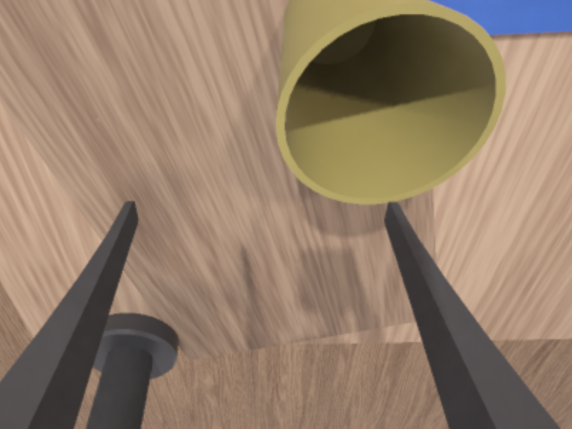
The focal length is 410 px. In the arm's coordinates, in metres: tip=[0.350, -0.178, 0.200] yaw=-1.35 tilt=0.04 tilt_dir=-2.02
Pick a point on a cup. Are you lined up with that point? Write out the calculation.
Cup: at (382, 89)
Where the gripper would land: (252, 46)
Error right in the image ≈ 0.063 m
Error up in the image ≈ -0.007 m
Image right, in the arm's axes = (cos(yaw), sin(yaw)) = (cos(-1.35), sin(-1.35)) = (0.219, -0.976)
Image up, in the arm's axes = (-sin(yaw), cos(yaw)) = (0.976, 0.219)
Move = error right × image right + error up × image up = 0.063 × (0.219, -0.976) + (-0.007) × (0.976, 0.219) = (0.007, -0.063) m
Target = tip + move = (0.350, -0.178) + (0.007, -0.063) = (0.357, -0.241) m
Distance to move = √(0.007² + (-0.063)²) = 0.063 m
Lined up (within 0.02 m)? 0.063 ≥ 0.02, so no
